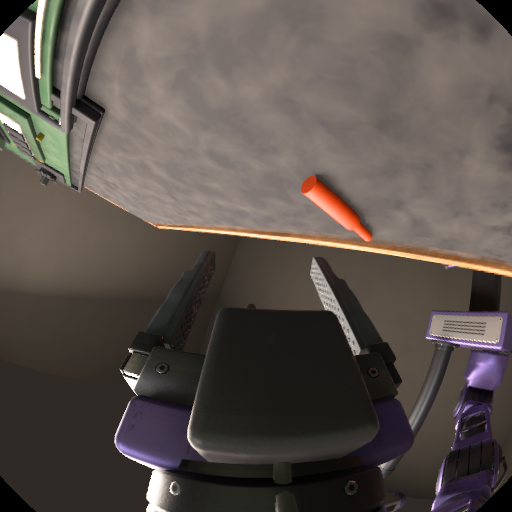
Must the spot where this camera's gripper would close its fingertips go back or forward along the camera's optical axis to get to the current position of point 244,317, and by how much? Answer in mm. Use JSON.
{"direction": "back", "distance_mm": 122}

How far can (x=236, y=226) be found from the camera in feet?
1.571

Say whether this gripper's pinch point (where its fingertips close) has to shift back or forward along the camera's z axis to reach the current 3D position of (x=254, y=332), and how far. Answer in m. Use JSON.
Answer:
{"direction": "back", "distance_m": 0.127}

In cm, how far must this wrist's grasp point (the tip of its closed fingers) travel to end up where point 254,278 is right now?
223.5

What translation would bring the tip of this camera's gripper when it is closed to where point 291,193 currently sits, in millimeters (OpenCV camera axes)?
(38, -84, 74)

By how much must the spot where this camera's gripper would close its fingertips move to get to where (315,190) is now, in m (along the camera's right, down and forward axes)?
(0.052, -0.070, 0.019)

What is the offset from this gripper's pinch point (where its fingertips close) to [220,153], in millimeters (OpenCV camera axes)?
(-47, -121, 38)

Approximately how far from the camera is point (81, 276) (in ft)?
4.241

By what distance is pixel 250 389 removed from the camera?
0.029 meters

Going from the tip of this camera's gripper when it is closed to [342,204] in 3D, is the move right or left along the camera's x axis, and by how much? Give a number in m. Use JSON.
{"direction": "right", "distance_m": 0.088}

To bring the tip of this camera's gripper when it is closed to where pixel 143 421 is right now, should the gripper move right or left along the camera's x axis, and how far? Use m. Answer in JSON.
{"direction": "left", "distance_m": 0.035}

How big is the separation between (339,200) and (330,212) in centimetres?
1.7

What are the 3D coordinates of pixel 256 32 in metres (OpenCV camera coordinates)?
(0.000, -0.130, 0.066)

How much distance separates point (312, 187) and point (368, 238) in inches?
4.88

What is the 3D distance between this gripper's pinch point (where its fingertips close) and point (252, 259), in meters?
2.344

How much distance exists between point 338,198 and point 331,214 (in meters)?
0.020

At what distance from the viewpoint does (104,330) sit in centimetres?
147.8

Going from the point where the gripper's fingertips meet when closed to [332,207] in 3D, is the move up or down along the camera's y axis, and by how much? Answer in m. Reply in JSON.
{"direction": "up", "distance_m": 0.058}

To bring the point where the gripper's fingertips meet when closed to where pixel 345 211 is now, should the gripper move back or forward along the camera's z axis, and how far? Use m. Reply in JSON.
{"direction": "forward", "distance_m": 0.040}

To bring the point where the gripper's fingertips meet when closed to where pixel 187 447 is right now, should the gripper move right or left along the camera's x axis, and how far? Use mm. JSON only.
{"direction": "left", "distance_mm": 22}
